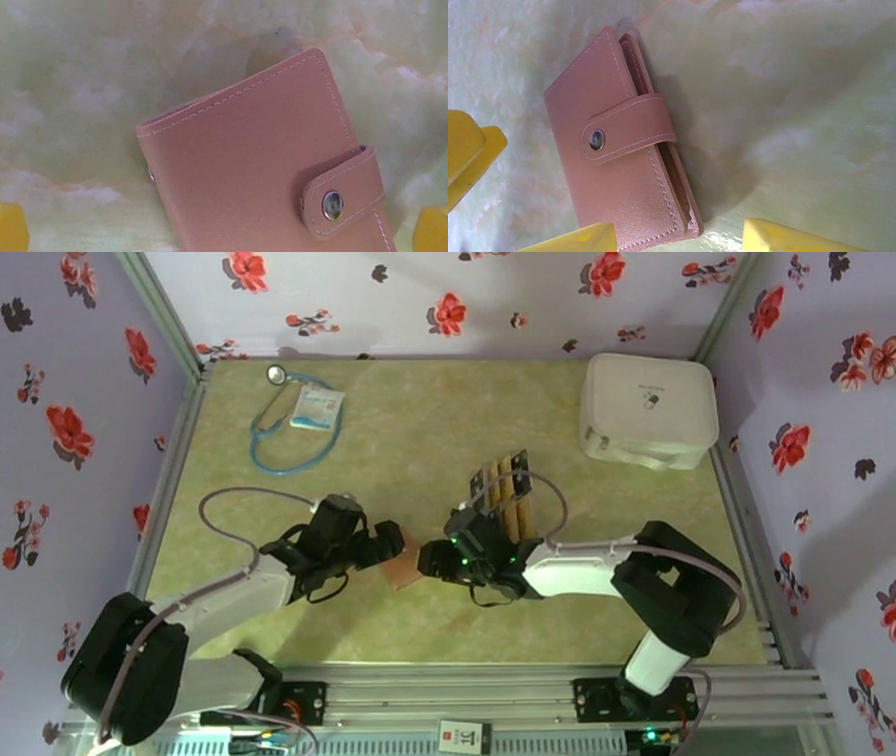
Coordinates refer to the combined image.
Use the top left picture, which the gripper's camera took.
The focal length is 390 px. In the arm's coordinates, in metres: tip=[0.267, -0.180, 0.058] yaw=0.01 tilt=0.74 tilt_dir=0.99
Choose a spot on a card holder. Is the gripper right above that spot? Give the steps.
Card holder: pixel (270, 187)
Where the gripper would land: (178, 180)
Gap right in the picture ≈ 0.032 m
Gap up in the picture ≈ -0.004 m
Picture right, in the arm's axes = (cos(yaw), sin(yaw)) = (cos(0.01), sin(0.01)) = (1.000, 0.010)
Picture up, in the arm's axes = (-sin(yaw), cos(yaw)) = (-0.010, 1.000)
Move = gap right * picture right + gap up * picture up = 0.032 * (1.000, 0.010) + (-0.004) * (-0.010, 1.000) = (0.032, -0.004) m
Goal = tip + move = (0.267, -0.180) + (0.032, -0.004) = (0.299, -0.184) m
Distance to move = sqrt(0.032^2 + (-0.004)^2) = 0.032 m
Lined up (within 0.02 m)? 0.032 >= 0.02, so no
